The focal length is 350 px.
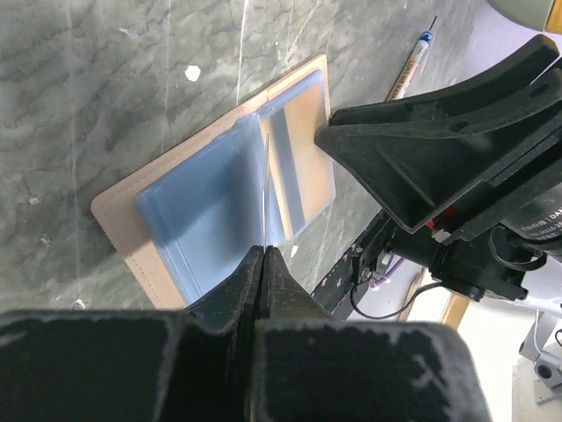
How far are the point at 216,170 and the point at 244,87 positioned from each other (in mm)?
43

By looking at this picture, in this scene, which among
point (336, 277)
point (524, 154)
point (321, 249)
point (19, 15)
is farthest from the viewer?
point (336, 277)

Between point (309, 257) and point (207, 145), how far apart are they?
163mm

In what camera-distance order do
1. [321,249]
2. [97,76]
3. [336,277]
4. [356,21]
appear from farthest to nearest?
[336,277], [321,249], [356,21], [97,76]

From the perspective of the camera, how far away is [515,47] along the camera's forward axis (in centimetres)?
49.4

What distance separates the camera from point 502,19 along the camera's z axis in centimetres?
48.1

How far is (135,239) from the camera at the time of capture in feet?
0.476

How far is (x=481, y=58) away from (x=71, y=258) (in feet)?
2.016

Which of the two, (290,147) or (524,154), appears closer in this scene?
(524,154)

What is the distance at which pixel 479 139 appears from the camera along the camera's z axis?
0.165 m

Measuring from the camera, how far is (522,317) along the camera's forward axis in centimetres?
89.2

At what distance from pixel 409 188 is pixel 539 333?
72.2 centimetres

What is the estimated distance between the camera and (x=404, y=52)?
1.008 feet

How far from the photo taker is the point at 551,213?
0.172 metres

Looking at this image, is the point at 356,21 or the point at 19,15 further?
the point at 356,21

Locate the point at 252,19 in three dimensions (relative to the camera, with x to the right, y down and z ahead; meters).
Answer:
(-0.013, -0.088, 0.156)

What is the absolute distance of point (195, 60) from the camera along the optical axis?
0.459ft

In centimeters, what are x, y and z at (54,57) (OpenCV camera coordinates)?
(-6.7, -4.6, 10.1)

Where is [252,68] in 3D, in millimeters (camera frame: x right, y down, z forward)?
(-13, -70, 166)

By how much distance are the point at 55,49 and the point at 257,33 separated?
0.090m

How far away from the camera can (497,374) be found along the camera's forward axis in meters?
0.863

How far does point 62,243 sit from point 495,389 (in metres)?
1.034

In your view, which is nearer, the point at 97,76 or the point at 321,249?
the point at 97,76
